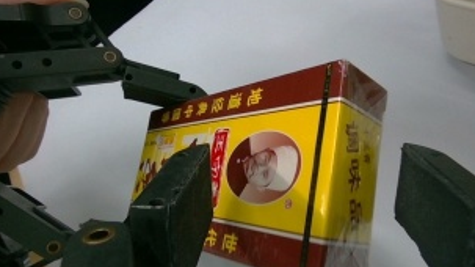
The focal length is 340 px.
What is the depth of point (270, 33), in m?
0.30
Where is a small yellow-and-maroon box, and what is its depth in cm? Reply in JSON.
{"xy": [290, 128], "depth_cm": 9.5}
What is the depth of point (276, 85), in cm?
10.4
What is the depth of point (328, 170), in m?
0.08
